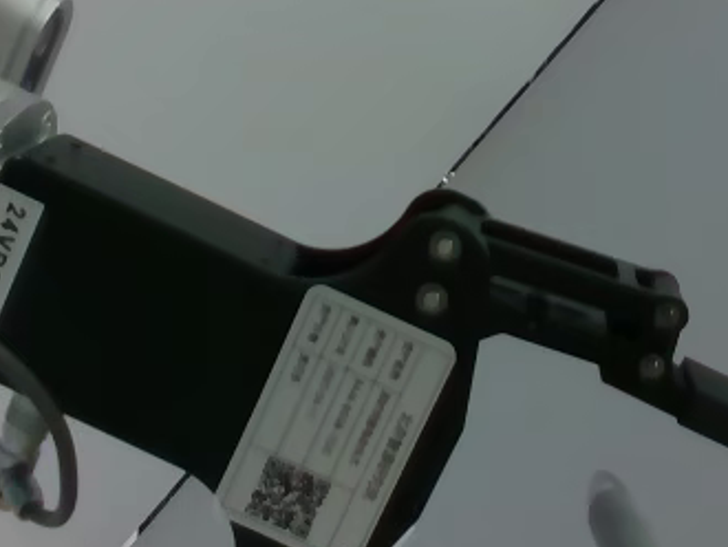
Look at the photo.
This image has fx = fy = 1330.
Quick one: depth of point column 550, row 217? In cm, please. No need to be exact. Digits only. 83
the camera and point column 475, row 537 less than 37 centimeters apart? no
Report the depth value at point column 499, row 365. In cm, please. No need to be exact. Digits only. 78
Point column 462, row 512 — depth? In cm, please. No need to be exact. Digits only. 73
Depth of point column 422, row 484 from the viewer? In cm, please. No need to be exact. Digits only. 26
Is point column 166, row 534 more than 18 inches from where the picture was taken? yes
